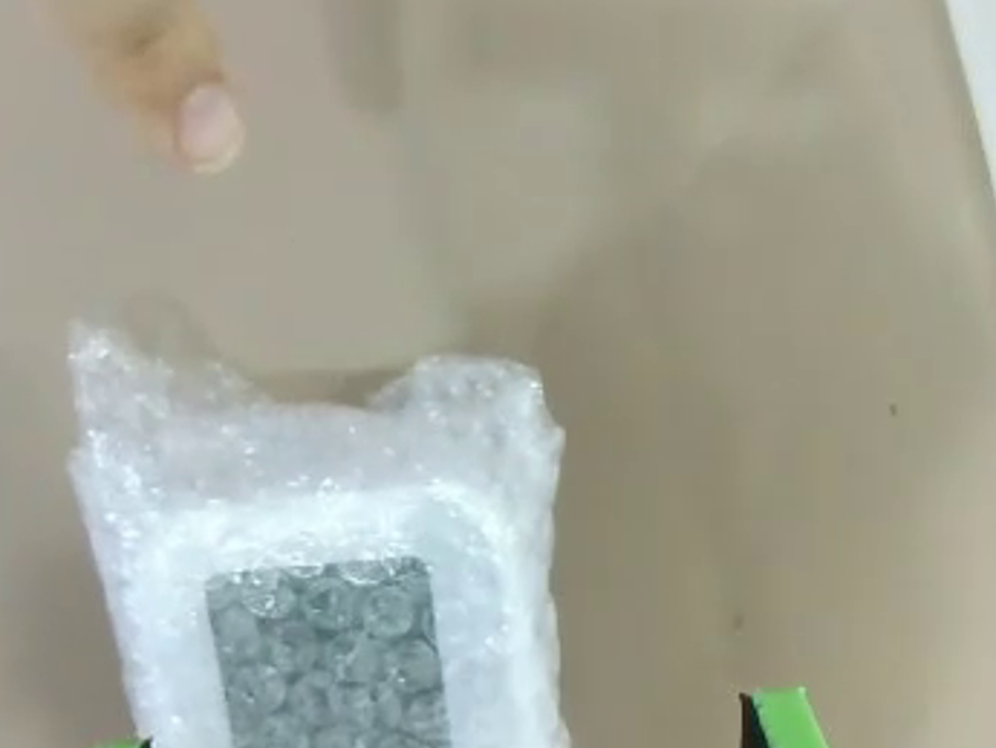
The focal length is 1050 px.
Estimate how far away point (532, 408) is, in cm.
19.2
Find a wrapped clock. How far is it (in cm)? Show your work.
Position in the image: (327, 746)
Edges: (141, 730), (554, 686)
Size in pixels = √((554 - 141)² + (730 - 686)²) = 415 px
Physical size ≈ 7.8 cm
Distance from the camera = focal length × physical size / size in pixels = 1050 × 7.8 / 415 = 19.7 cm
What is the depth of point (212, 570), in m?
0.180
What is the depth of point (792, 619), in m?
0.233
